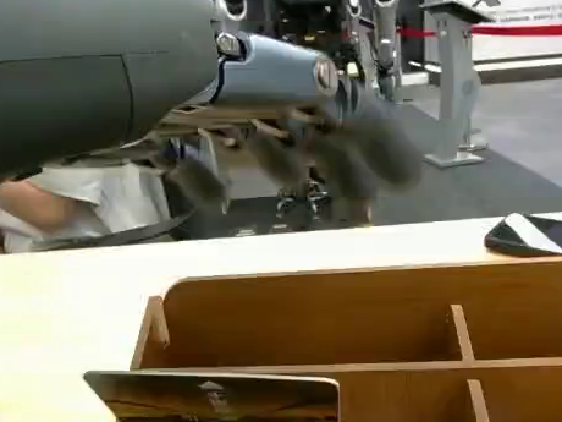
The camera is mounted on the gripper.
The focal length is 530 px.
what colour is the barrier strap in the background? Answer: red
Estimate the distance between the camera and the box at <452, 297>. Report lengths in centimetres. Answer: 17.4
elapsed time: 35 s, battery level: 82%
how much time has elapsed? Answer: 35 seconds have elapsed.
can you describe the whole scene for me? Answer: a grey and metallic robot hand with blurry dark fingertips is reaching over a pale table. on the table there's a brown organizer with dividers, with a dark flat card-like item at its front and a black and white object off to the right. behind the table there's a dark floor, some machinery, a grey stand and a red barrier strap.
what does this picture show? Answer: a robot hand hovering over a table that holds a brown divided organizer.
